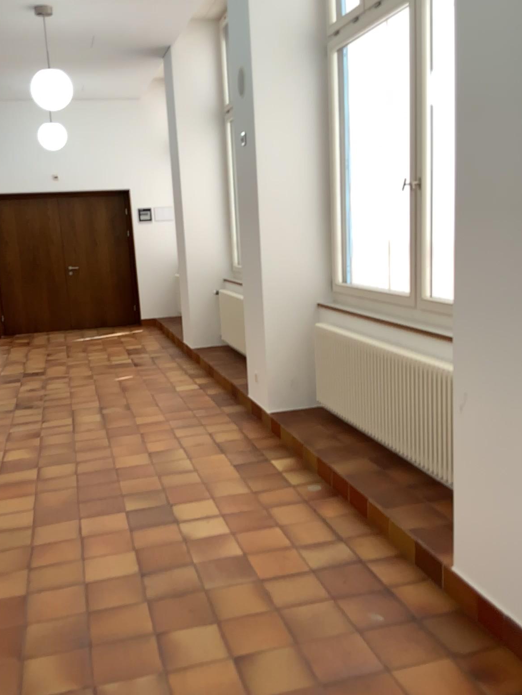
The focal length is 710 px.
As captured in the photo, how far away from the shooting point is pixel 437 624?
8.85 ft

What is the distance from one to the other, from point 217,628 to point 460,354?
1416mm

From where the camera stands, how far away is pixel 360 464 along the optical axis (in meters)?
4.26

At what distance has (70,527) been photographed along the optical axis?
12.1 feet

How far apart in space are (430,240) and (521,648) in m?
2.27

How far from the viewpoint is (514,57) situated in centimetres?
223

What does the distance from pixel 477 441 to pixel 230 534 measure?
1418 millimetres

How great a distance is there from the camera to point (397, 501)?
12.0 feet

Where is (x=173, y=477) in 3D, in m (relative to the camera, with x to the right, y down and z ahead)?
(-0.54, 0.81, 4.35)

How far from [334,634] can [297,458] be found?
6.53 feet

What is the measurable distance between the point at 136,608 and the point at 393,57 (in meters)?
3.36

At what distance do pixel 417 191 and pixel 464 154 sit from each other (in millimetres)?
1489

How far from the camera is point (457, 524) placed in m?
2.88

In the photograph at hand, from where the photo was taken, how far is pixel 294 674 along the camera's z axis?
243 cm

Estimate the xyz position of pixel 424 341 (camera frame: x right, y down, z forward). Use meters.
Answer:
(0.89, -0.03, 3.88)

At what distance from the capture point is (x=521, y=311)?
2.33 metres

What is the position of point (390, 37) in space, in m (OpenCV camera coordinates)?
(0.77, -1.85, 4.25)

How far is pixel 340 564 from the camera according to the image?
317cm
